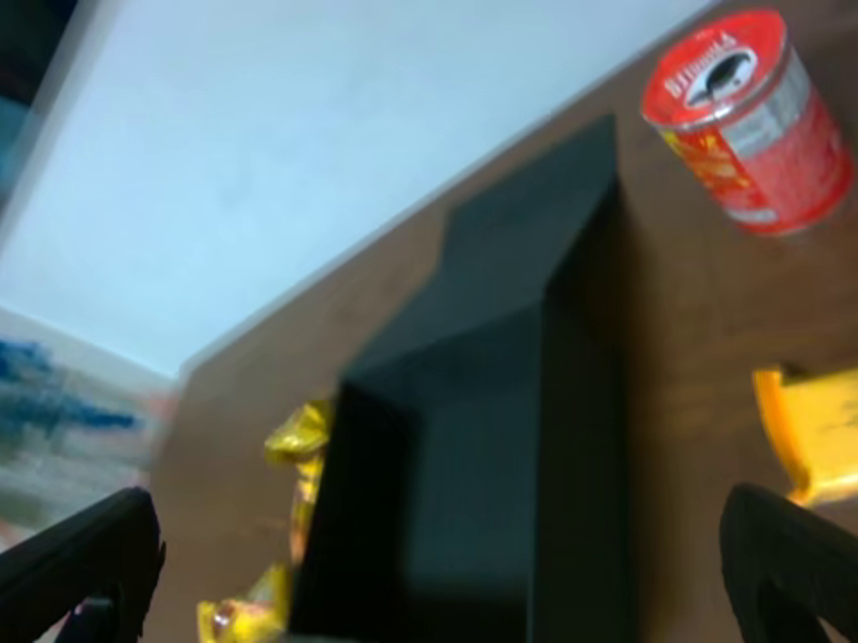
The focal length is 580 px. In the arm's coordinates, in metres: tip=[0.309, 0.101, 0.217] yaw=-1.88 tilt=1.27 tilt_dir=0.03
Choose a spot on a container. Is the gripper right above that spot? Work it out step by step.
Container: at (735, 109)
Spot straight below the gripper: below the picture
Offset right in the picture ≈ 0.062 m
Offset up in the picture ≈ 0.210 m
Picture right, in the arm's axes = (cos(yaw), sin(yaw)) = (cos(-1.88), sin(-1.88)) = (-0.304, -0.953)
Picture up, in the arm's axes = (-sin(yaw), cos(yaw)) = (0.953, -0.304)
Move = offset right × picture right + offset up × picture up = 0.062 × (-0.304, -0.953) + 0.210 × (0.953, -0.304) = (0.181, -0.123) m
Goal = tip + move = (0.309, 0.101) + (0.181, -0.123) = (0.490, -0.022) m
Distance to move = √(0.181² + (-0.123)²) = 0.219 m
Lined up (within 0.02 m)? 0.219 ≥ 0.02, so no
